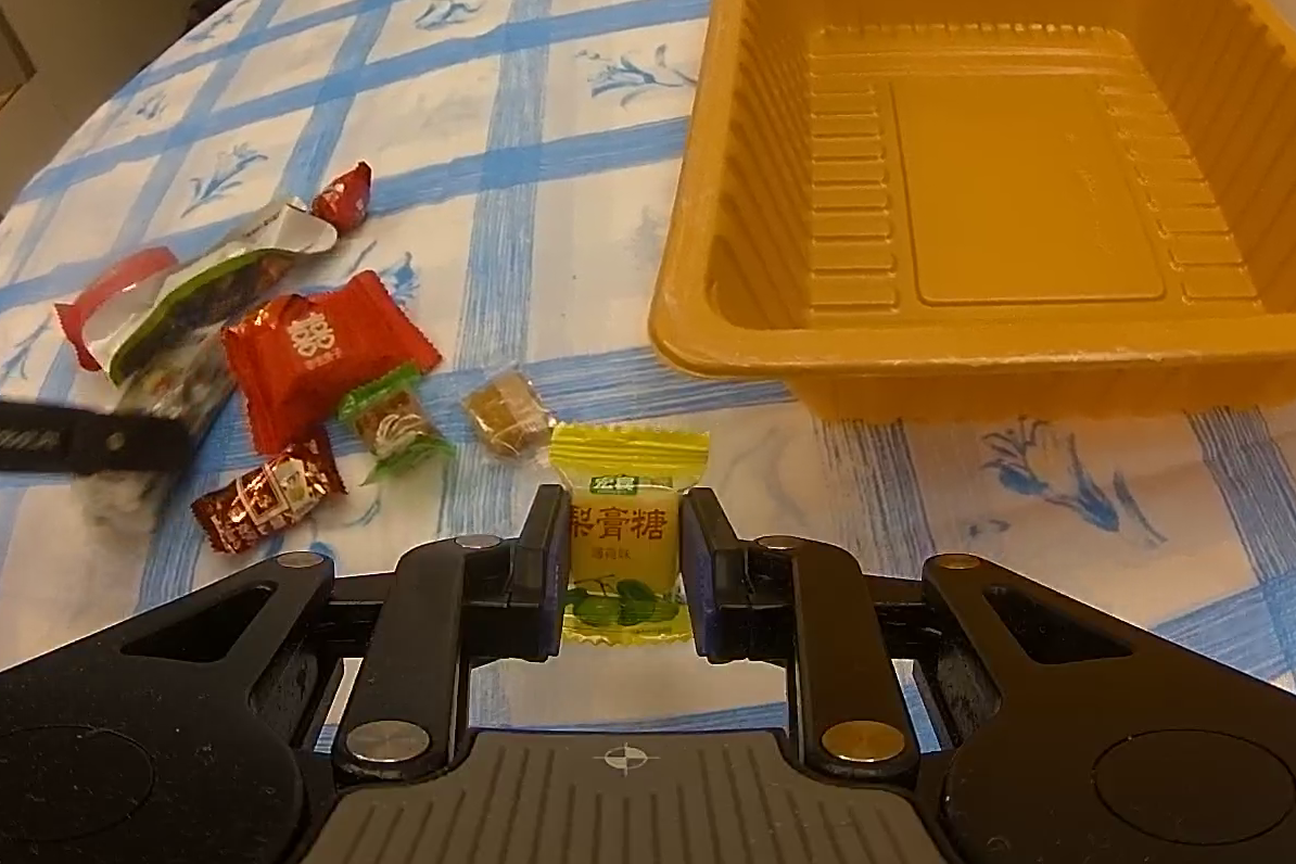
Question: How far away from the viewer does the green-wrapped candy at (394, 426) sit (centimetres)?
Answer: 23.7 centimetres

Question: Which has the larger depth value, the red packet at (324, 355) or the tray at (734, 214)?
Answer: the red packet

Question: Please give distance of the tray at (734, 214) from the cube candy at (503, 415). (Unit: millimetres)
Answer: 89 millimetres

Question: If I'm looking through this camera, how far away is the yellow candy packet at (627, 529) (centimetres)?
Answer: 13.6 centimetres

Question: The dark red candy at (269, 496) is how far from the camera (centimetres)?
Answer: 22.9 centimetres

